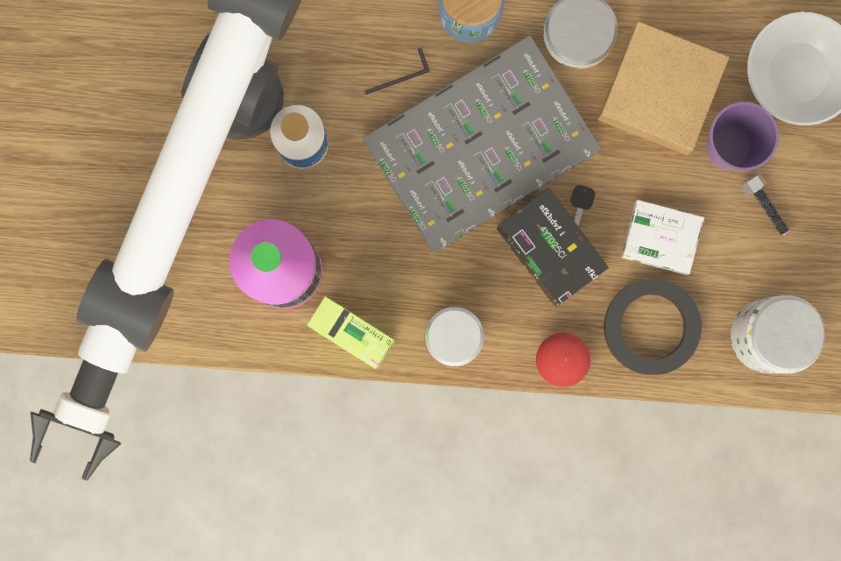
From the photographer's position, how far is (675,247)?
2.347m

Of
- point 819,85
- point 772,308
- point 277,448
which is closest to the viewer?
point 772,308

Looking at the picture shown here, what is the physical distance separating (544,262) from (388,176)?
0.697 feet

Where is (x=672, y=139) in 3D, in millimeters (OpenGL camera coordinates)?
(290, 162, -2326)

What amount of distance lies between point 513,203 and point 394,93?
0.191 meters

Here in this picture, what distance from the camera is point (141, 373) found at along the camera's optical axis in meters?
3.273

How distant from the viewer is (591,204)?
237.4 cm

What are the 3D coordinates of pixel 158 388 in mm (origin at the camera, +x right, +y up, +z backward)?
(-425, -175, -3272)

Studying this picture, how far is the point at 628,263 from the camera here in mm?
2374

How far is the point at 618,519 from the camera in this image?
3.266m

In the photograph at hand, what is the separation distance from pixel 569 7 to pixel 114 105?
546 mm

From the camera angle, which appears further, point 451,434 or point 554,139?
point 451,434

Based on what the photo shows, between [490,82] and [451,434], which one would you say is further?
[451,434]

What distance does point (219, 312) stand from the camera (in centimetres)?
237.0

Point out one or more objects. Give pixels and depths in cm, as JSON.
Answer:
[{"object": "hex key", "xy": [403, 78], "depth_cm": 237.8}, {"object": "bowl", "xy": [798, 68], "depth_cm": 238.0}]

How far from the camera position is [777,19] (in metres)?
2.350

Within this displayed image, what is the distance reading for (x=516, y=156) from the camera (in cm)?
235.3

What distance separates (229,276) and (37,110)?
30.0cm
